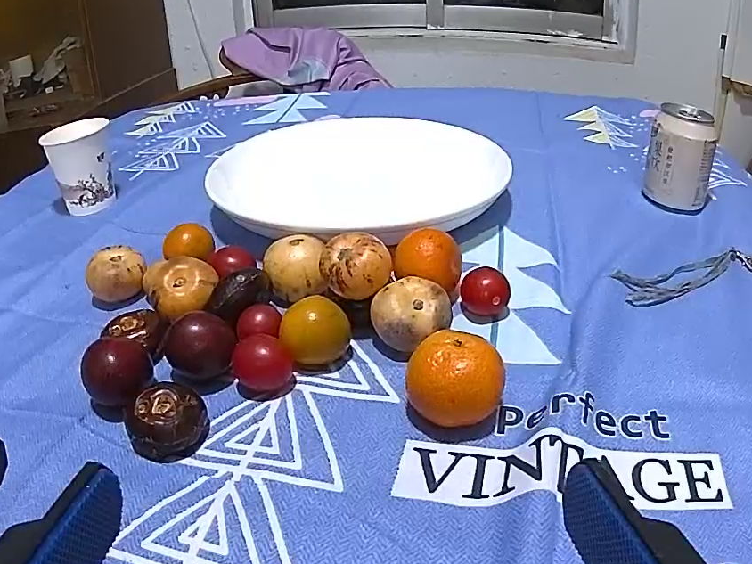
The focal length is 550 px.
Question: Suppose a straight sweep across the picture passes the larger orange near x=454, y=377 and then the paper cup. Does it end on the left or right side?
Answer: left

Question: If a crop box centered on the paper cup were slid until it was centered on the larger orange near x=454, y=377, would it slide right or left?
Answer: right

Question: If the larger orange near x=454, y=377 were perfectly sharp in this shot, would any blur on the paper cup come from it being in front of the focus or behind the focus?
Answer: behind the focus

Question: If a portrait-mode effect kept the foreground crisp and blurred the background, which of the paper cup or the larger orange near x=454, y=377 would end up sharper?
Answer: the larger orange

